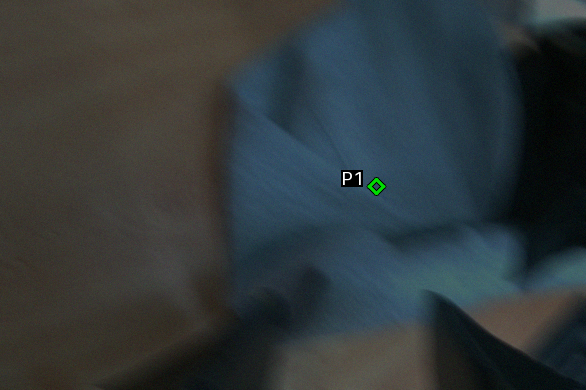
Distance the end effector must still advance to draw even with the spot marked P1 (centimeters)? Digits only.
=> 9.6
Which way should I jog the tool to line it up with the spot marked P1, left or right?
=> right
